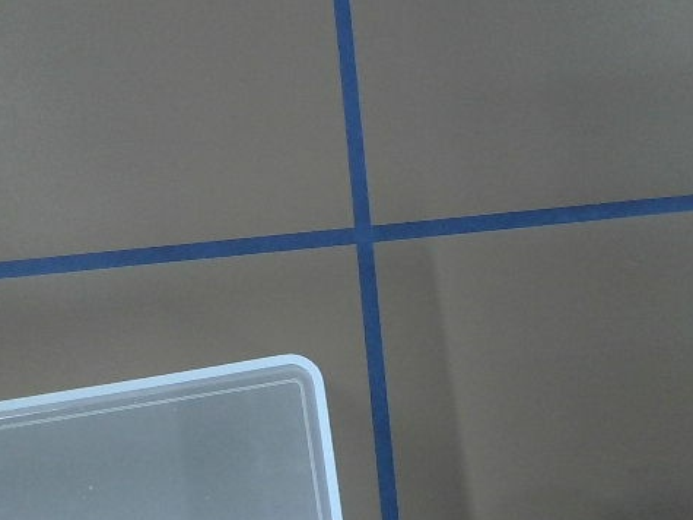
Query: Tell me how far into the scene the surface at (210, 162) sits, measured from the camera. (Unit: cm)
Result: 40.4 cm.
Query: Estimate the distance from the camera to the surface at (212, 288). (Unit: cm)
Result: 39.5 cm.
Query: How far from the camera would you say the surface at (137, 475) is? (Unit: cm)
Result: 38.1 cm.
Query: How far does the camera sit from the surface at (295, 88)? (Unit: cm)
Result: 41.1 cm.
Query: Distance between the surface at (295, 88) and the surface at (210, 162) please
(Unit: cm)
Result: 6.8 cm.
Query: Length of the straight line joining the surface at (212, 288) and the surface at (595, 85)? (Unit: cm)
Result: 26.1 cm.
Query: From the camera, how far is the surface at (108, 455)? (Unit: cm)
Result: 38.1 cm.
Query: Give me the depth of the surface at (595, 85). (Unit: cm)
Result: 41.6 cm.
